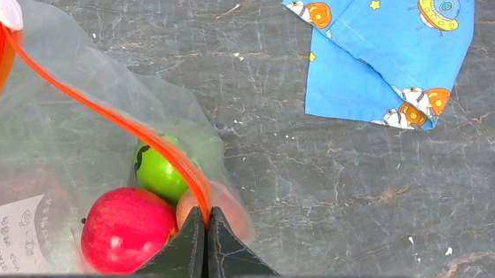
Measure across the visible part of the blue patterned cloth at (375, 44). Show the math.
Real span ≈ 18.3 cm
Edges: (310, 44), (470, 44)
Span in pixels = 470 - 310 = 160 px
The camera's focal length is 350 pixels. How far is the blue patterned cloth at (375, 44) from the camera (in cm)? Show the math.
Depth = focal length × real span / span in pixels = 350 × 18.3 / 160 = 40.0 cm
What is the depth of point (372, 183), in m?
0.395
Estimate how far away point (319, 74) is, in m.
0.401
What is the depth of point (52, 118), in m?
0.373
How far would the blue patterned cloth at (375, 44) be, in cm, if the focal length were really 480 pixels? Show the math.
Depth = focal length × real span / span in pixels = 480 × 18.3 / 160 = 54.9 cm
